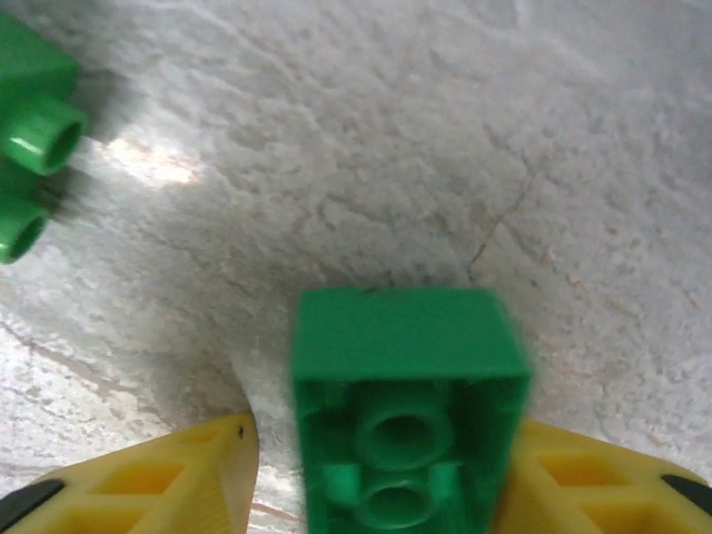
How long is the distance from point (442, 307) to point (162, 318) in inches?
1.95

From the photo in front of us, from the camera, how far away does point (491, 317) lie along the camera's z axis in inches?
2.43

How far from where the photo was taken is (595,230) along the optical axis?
0.233 ft

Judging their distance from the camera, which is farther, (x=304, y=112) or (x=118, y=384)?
(x=118, y=384)

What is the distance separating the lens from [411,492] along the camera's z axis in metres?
0.072

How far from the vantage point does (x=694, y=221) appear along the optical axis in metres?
0.071

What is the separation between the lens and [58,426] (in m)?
0.091

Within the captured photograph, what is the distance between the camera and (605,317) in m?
0.080

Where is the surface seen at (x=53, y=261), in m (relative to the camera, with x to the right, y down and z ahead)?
(-0.051, -0.001, 0.072)

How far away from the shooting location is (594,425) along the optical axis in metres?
0.095

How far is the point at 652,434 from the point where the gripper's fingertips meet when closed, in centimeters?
6.6

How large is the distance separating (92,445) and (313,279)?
0.066 meters

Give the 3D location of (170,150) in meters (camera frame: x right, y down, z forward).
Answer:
(-0.027, -0.017, 0.063)

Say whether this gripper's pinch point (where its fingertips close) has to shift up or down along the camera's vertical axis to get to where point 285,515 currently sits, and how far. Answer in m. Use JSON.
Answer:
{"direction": "down", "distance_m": 0.028}

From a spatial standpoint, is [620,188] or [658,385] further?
[658,385]

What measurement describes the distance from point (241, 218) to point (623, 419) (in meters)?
0.091

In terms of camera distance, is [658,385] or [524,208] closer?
[524,208]

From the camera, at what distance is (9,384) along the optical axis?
85 mm

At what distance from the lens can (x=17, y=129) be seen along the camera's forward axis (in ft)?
0.161

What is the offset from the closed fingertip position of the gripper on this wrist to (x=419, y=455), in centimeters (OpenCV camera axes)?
(0.8, -0.8, -3.1)

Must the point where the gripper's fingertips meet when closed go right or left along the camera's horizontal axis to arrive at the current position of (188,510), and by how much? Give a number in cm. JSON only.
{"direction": "left", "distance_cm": 2.4}

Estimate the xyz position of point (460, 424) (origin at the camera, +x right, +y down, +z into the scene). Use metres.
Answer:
(0.015, 0.023, 0.064)

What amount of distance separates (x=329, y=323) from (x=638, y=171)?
0.172 ft

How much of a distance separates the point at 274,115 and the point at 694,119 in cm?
6.1

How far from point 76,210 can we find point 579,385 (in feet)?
0.321
